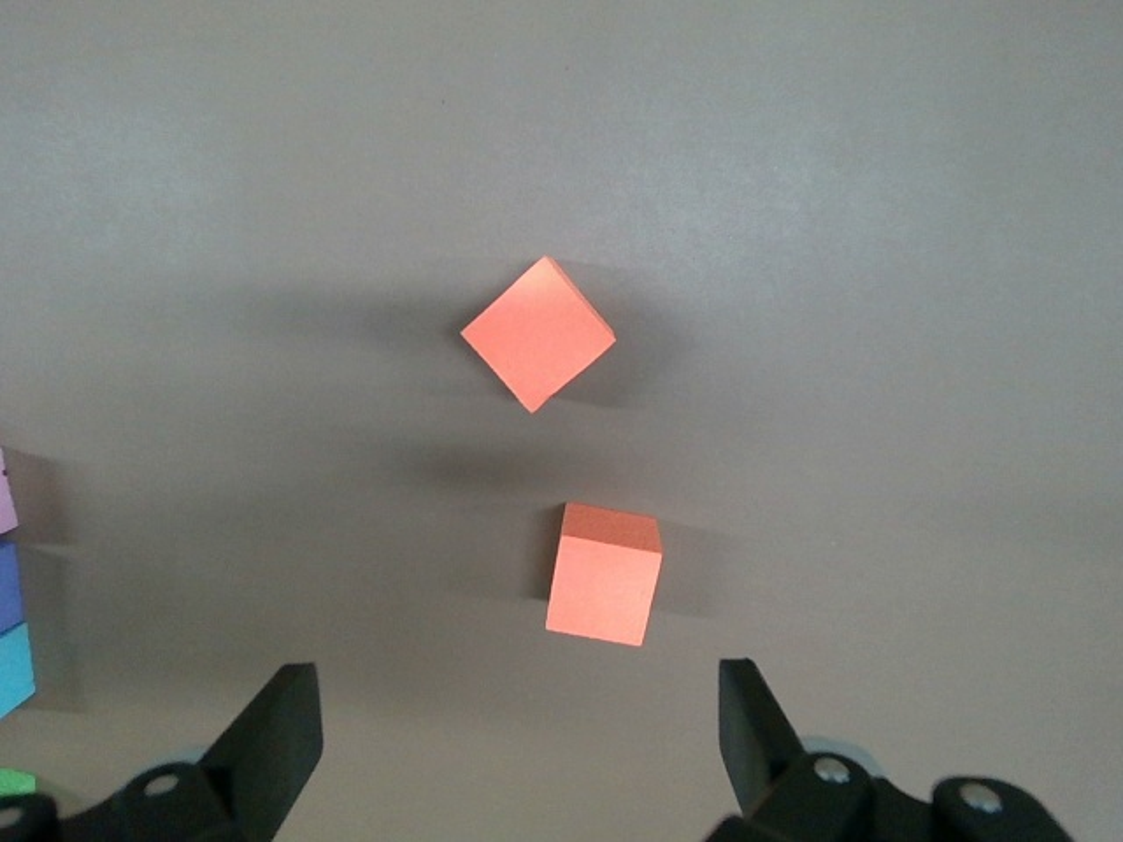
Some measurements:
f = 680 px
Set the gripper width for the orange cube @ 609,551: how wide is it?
Approx. 2 inches

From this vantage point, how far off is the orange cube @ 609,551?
Approx. 15 inches

